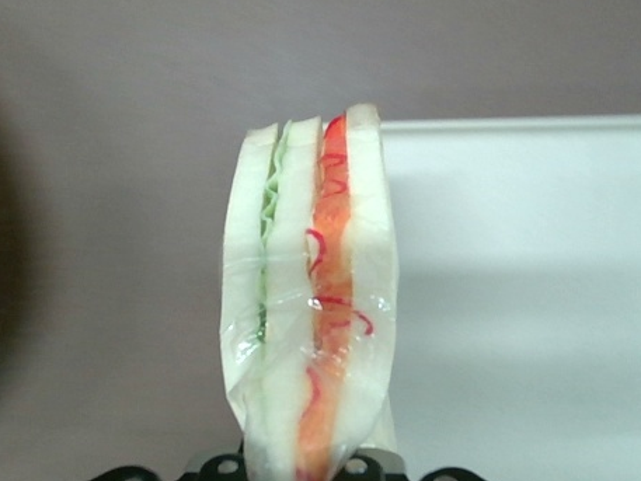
<question>does the spot at pixel (x=342, y=68) sit closer to the lens than the spot at pixel (x=303, y=264) does
1: No 2: Yes</question>
<answer>1</answer>
<question>How far back from the lens is the spot at pixel (x=90, y=464)?
1: 78 mm 2: 165 mm 3: 348 mm 4: 734 mm</question>
<answer>3</answer>
<question>So how far away from us is the spot at pixel (x=96, y=198) in this picture?
1: 326 mm 2: 633 mm</question>
<answer>1</answer>
<question>The spot at pixel (x=356, y=456) or the spot at pixel (x=459, y=328): which one is nearer the camera?
1: the spot at pixel (x=356, y=456) 2: the spot at pixel (x=459, y=328)</question>
<answer>1</answer>
